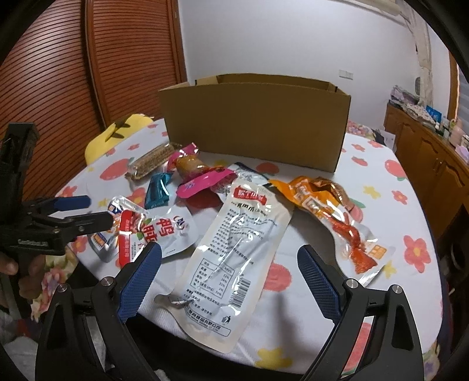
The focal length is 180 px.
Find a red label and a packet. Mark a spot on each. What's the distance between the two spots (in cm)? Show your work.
Red label: pixel (243, 193), depth ≈ 20.0 cm
Packet: pixel (212, 300), depth ≈ 11.3 cm
Gap in the image plane ≈ 8.2 cm
Depth gap = 20.0 - 11.3 = 8.7 cm
Distance = √(gap in the image plane² + depth gap²) = √(8.2² + 8.7²) = 12.0 cm
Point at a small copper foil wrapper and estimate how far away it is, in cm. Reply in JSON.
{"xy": [323, 184], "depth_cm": 20.3}
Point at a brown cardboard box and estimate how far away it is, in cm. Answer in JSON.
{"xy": [275, 118], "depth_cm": 22.8}
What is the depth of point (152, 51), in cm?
80.2
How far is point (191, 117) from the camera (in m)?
0.279
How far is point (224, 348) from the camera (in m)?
0.096
